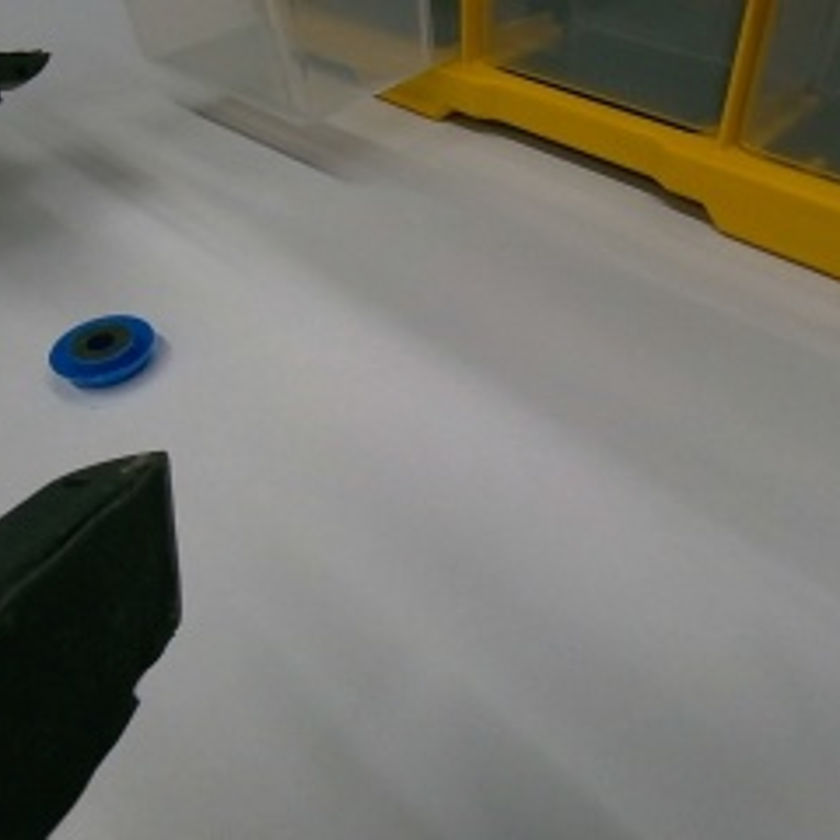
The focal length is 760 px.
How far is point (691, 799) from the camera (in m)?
0.137
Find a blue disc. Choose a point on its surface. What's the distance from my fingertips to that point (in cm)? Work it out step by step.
Where the fingertips would meet: pixel (527, 478), depth: about 11.2 cm
Blue disc: pixel (106, 348), depth: about 21.9 cm
Forward = object depth - fingertip depth = 21.9 - 11.2 = 10.7 cm
Right of the fingertips: about -11.3 cm
Down from the fingertips: about -3.0 cm
Straight-line distance = sqrt(forward^2 + right^2 + down^2) = sqrt(10.7^2 + (-11.3)^2 + (-3.0)^2) = 15.8 cm
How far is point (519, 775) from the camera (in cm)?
14.0
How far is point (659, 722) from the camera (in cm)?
14.7
